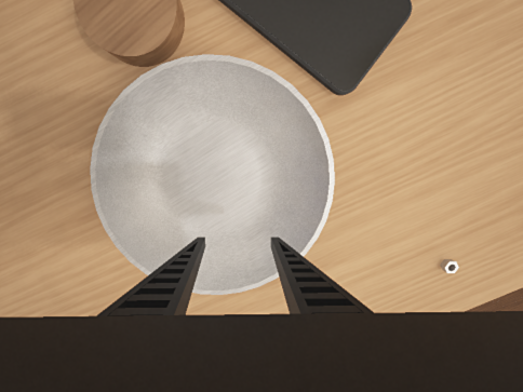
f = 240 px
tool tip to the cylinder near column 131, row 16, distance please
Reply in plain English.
From the fingertips, the distance to the cylinder near column 131, row 16 comes to 0.142m.
